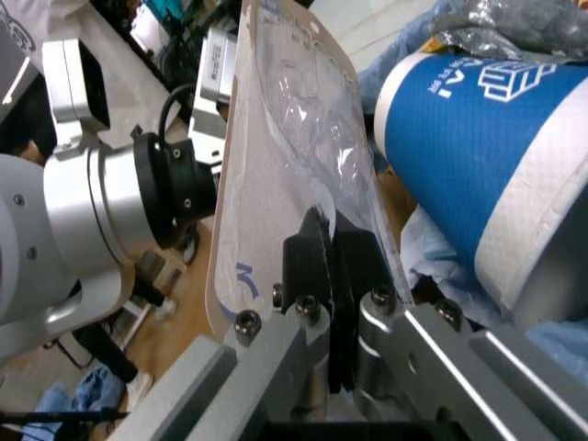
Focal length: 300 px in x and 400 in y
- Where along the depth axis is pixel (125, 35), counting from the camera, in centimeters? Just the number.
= 118.8
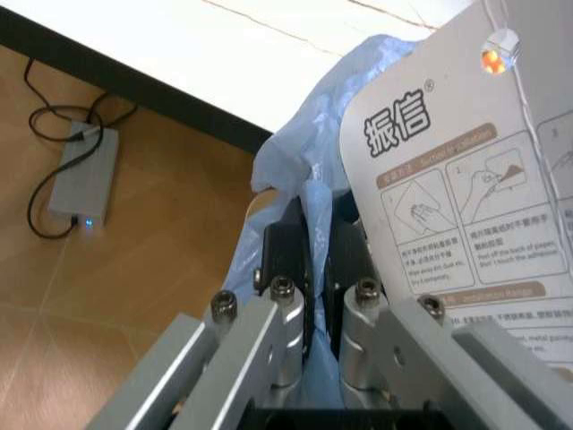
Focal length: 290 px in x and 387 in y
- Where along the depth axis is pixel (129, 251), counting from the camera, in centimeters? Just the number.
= 89.4
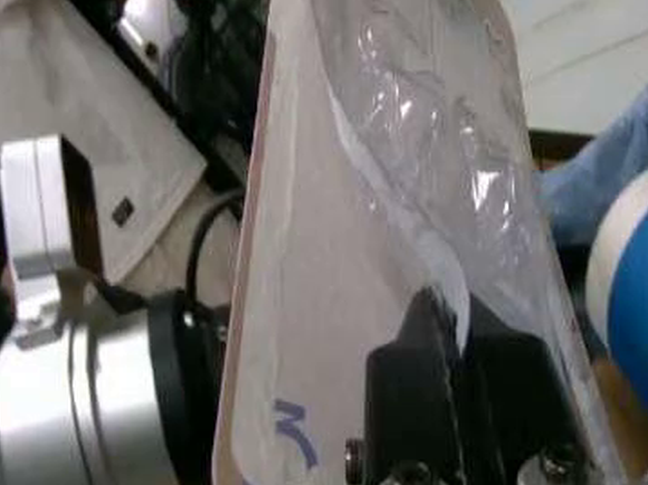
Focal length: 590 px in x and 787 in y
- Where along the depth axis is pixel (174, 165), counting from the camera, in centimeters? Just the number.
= 134.3
